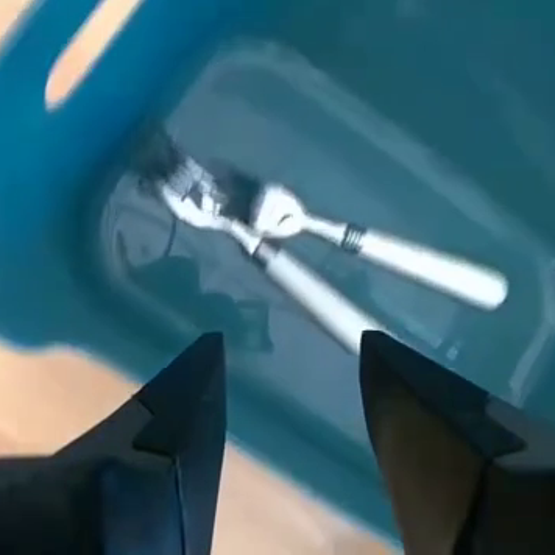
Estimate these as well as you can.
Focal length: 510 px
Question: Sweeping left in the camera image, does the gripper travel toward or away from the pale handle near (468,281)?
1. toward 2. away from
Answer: 2. away from

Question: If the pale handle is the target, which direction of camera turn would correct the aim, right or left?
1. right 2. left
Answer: 1. right

